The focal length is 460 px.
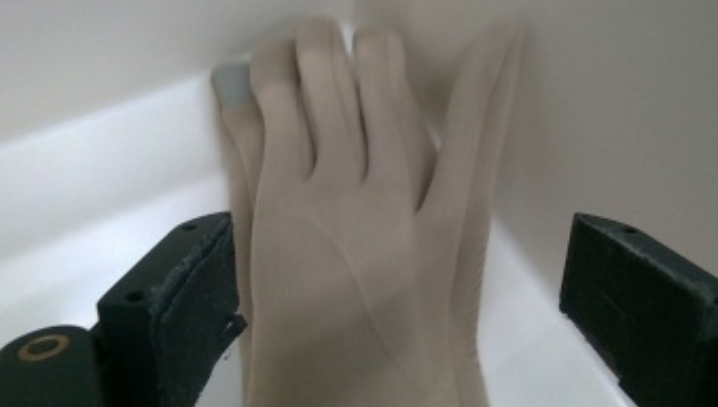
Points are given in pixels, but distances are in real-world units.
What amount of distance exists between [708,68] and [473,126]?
0.260ft

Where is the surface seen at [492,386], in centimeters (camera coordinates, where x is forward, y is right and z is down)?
(18.4, 5.4, 7.4)

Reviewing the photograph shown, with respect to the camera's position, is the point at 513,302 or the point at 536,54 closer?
the point at 536,54

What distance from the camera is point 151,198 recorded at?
0.193 m

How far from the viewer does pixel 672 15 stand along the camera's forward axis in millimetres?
138

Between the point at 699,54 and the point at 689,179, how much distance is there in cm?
4.0

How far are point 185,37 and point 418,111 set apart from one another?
4.41 inches

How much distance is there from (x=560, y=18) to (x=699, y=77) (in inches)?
1.98

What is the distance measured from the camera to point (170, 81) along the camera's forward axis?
0.216m

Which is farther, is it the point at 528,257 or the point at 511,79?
the point at 528,257

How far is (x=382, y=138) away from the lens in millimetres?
205

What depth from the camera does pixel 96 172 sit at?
194 mm

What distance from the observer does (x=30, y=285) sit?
17.3 cm

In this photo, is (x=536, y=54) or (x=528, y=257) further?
(x=528, y=257)

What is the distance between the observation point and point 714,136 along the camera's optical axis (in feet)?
0.462

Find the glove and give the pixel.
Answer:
(356, 276)

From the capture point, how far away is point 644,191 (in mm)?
163

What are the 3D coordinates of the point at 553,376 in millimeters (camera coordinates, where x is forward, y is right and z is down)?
(189, 81, 72)
